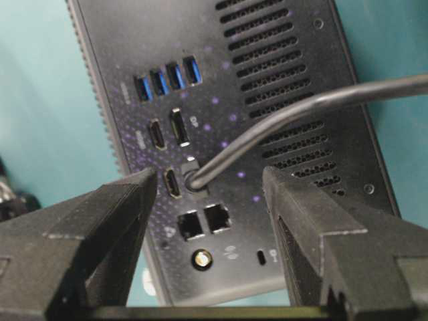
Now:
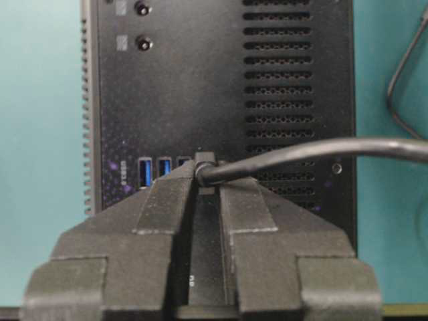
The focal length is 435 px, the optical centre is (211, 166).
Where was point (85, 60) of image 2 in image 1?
[70, 9]
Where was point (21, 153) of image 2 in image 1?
[93, 137]
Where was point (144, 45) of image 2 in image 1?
out of view
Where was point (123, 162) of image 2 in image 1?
[122, 84]
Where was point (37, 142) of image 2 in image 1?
[103, 124]
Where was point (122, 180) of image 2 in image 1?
[126, 99]
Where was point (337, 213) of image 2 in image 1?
[332, 67]
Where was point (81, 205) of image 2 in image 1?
hidden
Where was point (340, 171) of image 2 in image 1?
[322, 25]
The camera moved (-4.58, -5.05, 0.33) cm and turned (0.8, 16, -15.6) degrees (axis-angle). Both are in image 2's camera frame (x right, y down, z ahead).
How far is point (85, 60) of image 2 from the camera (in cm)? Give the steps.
Same point in image 1: (70, 9)
Lens distortion: small
Corrected for the turn = (70, 9) rotated by (-0.8, -16, 15.6) degrees = (-22, -57)
Disparity in y = -57 - 60 = -117 px
Pixels from centre = -57 - 166 = -223 px
Depth = (focal length * move down - pixels from centre * move ahead) / disparity = (435 * (-5.05) - (-223) * 0.33) / (-117) = (-2196.75 - (-73.59)) / (-117) = -2123.16 / (-117) = 18.1 cm
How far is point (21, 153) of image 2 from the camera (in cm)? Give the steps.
Same point in image 1: (93, 137)
Lens distortion: small
Corrected for the turn = (93, 137) rotated by (-0.8, -16, 15.6) degrees = (-37, 88)
Disparity in y = 88 - 153 = -65 px
Pixels from centre = 88 - 166 = -78 px
Depth = (focal length * move down - pixels from centre * move ahead) / disparity = (435 * (-5.05) - (-78) * 0.33) / (-65) = (-2196.75 - (-25.74)) / (-65) = -2171.01 / (-65) = 33.4 cm
